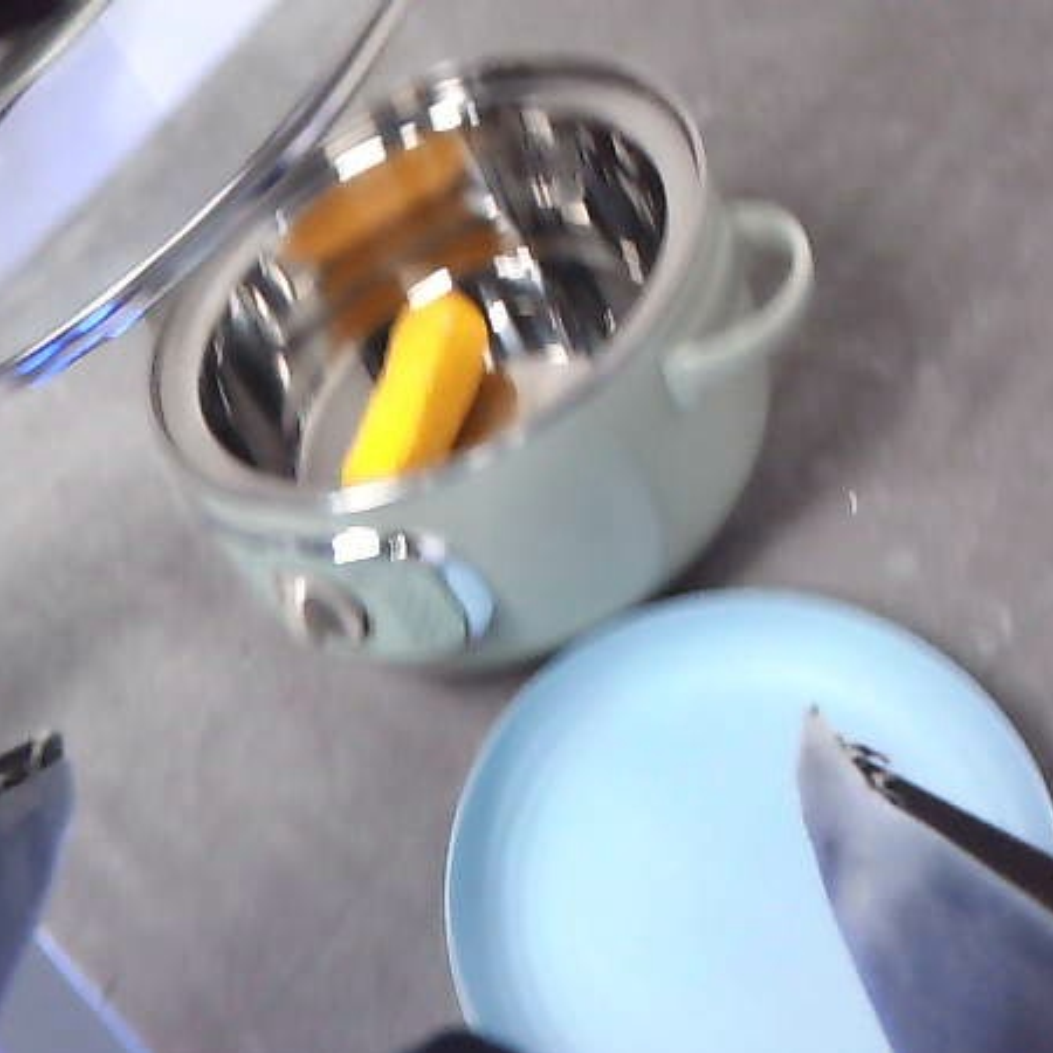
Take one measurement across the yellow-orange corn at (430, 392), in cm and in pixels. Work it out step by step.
Actual size ≈ 4.4 cm
Edges: (380, 374), (474, 408)
Apparent size = sqrt((474 - 380)^2 + (408 - 374)^2) = 100 px
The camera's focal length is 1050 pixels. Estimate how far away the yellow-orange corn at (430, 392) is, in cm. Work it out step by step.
Distance from the camera = focal length * actual size / apparent size = 1050 * 4.4 / 100 = 46.2 cm
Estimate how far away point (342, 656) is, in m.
0.49
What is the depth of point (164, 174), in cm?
82.4
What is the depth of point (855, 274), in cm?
49.9
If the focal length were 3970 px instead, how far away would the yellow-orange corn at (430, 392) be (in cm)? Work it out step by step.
Distance from the camera = focal length * actual size / apparent size = 3970 * 4.4 / 100 = 174.7 cm
